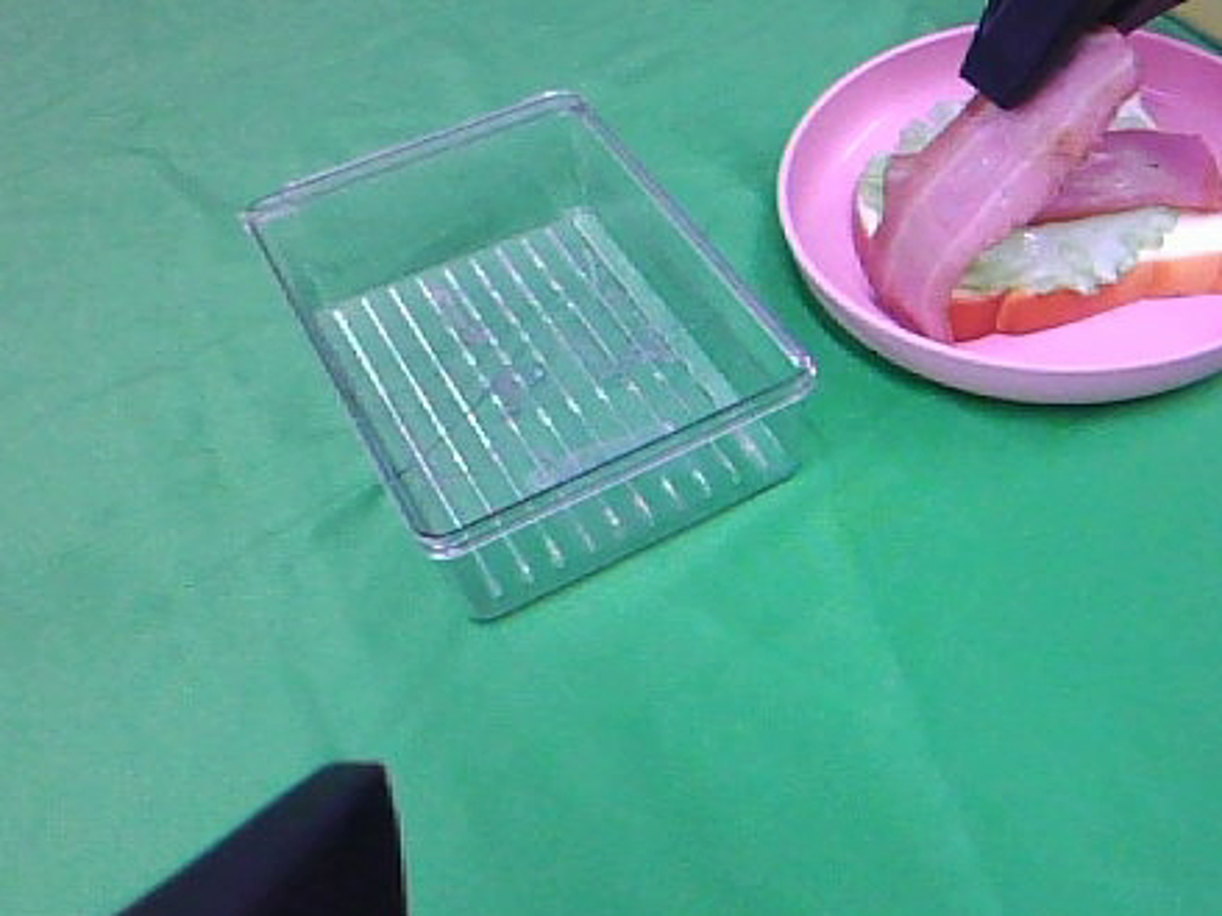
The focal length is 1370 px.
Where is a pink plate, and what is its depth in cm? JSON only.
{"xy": [1142, 349], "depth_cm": 49.7}
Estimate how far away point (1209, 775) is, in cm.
39.4
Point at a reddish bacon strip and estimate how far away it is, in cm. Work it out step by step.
Location: (986, 174)
Opposite edges: (944, 129), (1043, 201)
Size in the image = sqrt((1043 - 944)**2 + (201 - 129)**2) = 122 px
Real size ~ 4.4 cm
Depth = focal length * real size / size in the image = 1370 * 4.4 / 122 = 49.4 cm
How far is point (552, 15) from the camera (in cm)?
66.5
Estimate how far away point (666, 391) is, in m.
0.497
